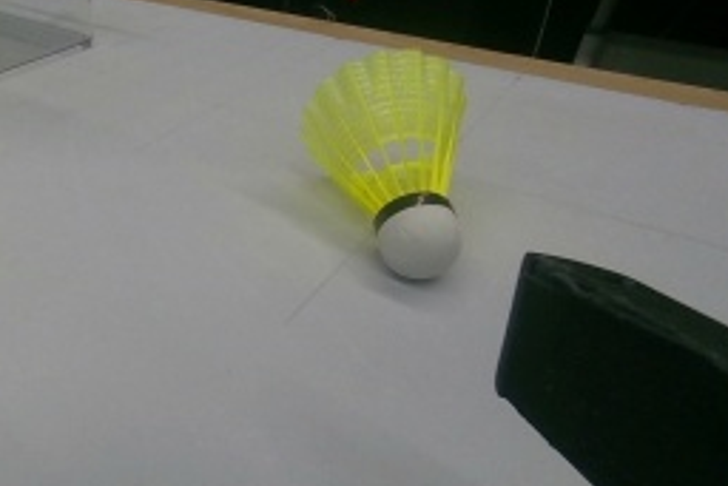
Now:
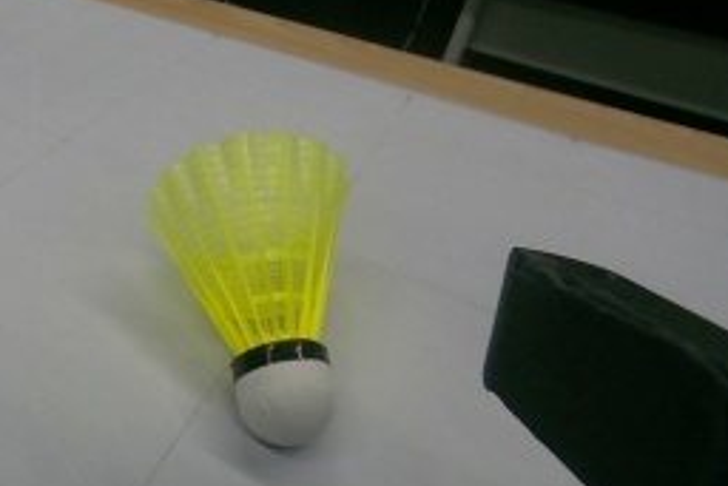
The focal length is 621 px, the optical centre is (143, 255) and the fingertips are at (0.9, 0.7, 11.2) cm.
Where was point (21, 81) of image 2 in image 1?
[177, 68]
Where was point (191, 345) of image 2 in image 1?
[337, 224]
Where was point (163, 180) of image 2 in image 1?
[317, 94]
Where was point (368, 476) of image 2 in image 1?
[490, 302]
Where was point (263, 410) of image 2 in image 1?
[402, 240]
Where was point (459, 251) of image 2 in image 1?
[567, 176]
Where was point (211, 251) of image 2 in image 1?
[357, 138]
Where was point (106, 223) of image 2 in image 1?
[259, 154]
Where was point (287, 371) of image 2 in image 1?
[422, 212]
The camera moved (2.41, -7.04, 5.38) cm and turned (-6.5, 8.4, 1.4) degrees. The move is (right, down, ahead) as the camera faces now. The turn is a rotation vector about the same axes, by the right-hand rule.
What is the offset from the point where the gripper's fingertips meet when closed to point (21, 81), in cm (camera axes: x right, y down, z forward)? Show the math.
Same point in image 1: (177, 68)
Lens distortion: small
With the camera's turn undone = (177, 68) rotated by (6.5, -8.4, -1.4) degrees = (79, -12)
Parallax in y = -12 − 81 = -93 px
Pixels from centre = -12 − 255 = -267 px
Depth = (focal length × move down − pixels from centre × move ahead) ÷ parallax = (621 × (-7.04) − (-267) × 5.38) ÷ (-93) = (-4371.84 − (-1436.46)) ÷ (-93) = -2935.38 ÷ (-93) = 31.6 cm
Right of the camera = (x − centre x) × depth ÷ focal length = (21 − 143) × 31.6 ÷ 621 = -6.2 cm
Down from the camera = (y − centre y) × depth ÷ focal length = (81 − 255) × 31.6 ÷ 621 = -8.9 cm
Offset = (right, down, depth) − fingertips = (-6.2, -8.9, 31.6) − (0.9, 0.7, 11.2) = (-7.1, -9.6, 20.4) cm
If I closed now, would that point be between the fingertips? no
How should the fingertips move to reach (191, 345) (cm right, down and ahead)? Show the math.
Same point in image 1: (337, 224)
Lens distortion: small
With the camera's turn undone = (337, 224) rotated by (6.5, -8.4, -1.4) degrees = (241, 151)
Parallax in y = 151 − 345 = -194 px
Pixels from centre = 151 − 255 = -104 px
Depth = (focal length × move down − pixels from centre × move ahead) ÷ parallax = (621 × (-7.04) − (-104) × 5.38) ÷ (-194) = (-4371.84 − (-559.52)) ÷ (-194) = -3812.32 ÷ (-194) = 19.7 cm
Right of the camera = (x − centre x) × depth ÷ focal length = (191 − 143) × 19.7 ÷ 621 = 1.5 cm
Down from the camera = (y − centre y) × depth ÷ focal length = (345 − 255) × 19.7 ÷ 621 = 2.9 cm
Offset = (right, down, depth) − fingertips = (1.5, 2.9, 19.7) − (0.9, 0.7, 11.2) = (0.6, 2.2, 8.5) cm
If I closed now, would that point be between the fingertips? no
